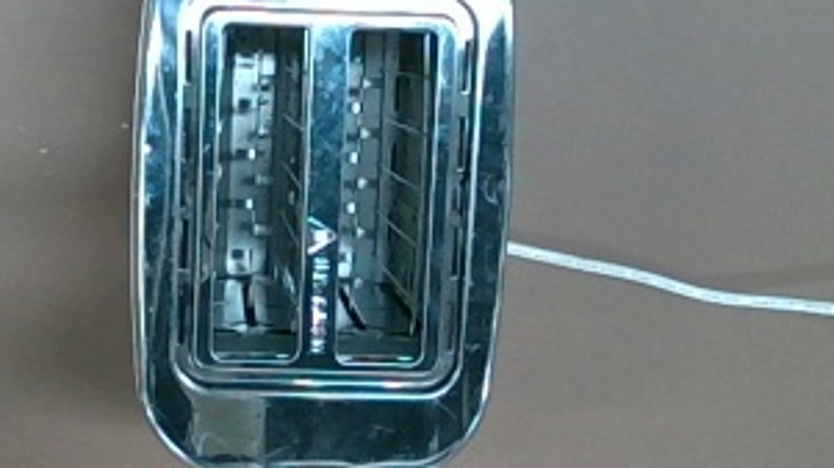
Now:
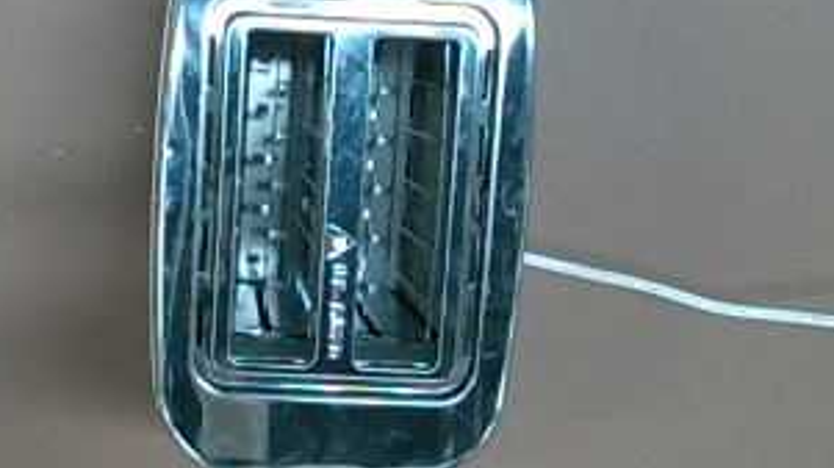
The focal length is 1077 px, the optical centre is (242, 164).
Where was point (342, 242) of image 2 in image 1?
[322, 236]
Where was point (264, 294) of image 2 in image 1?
[250, 290]
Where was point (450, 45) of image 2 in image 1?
[428, 36]
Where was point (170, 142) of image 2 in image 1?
[148, 139]
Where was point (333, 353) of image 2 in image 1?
[316, 347]
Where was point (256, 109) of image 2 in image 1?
[239, 104]
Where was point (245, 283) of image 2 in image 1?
[231, 279]
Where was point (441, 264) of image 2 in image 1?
[424, 256]
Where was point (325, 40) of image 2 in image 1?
[304, 33]
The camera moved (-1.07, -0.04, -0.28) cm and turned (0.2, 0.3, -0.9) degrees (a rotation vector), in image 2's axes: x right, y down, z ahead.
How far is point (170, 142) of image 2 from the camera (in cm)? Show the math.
Same point in image 1: (148, 139)
Lens distortion: small
With the camera's turn undone = (148, 139) rotated by (-0.2, -0.3, 0.9) degrees = (143, 141)
Parallax in x = 143 − 170 = -27 px
Pixels from centre = 143 − 242 = -99 px
Depth = (focal length × move right − pixels from centre × move ahead) ÷ parallax = (1077 × (-1.07) − (-99) × (-0.28)) ÷ (-27) = (-1152.39 − 27.72) ÷ (-27) = -1180.11 ÷ (-27) = 43.7 cm
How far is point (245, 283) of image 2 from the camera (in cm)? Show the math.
Same point in image 1: (231, 279)
Lens distortion: small
With the camera's turn undone = (231, 279) rotated by (-0.2, -0.3, 0.9) degrees = (224, 283)
Parallax in x = 224 − 245 = -21 px
Pixels from centre = 224 − 242 = -18 px
Depth = (focal length × move right − pixels from centre × move ahead) ÷ parallax = (1077 × (-1.07) − (-18) × (-0.28)) ÷ (-21) = (-1152.39 − 5.04) ÷ (-21) = -1157.43 ÷ (-21) = 55.1 cm
